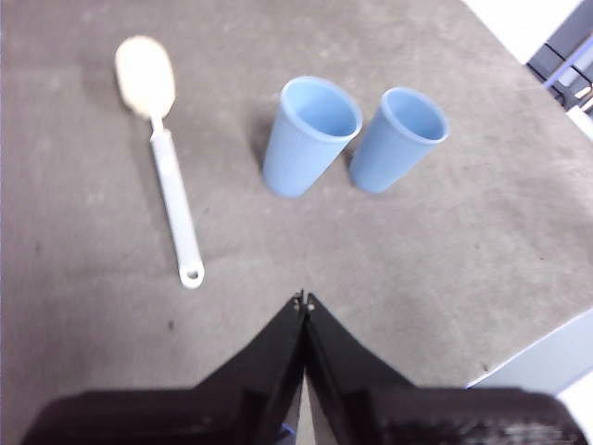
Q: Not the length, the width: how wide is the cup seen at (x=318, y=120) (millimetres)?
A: 69 millimetres
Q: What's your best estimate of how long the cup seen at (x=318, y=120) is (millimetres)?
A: 122 millimetres
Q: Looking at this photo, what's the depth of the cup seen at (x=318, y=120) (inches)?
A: 18.2 inches
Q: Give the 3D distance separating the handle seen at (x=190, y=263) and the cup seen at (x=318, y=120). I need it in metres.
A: 0.208 metres
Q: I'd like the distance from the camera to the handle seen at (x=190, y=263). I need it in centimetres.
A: 37.3 centimetres
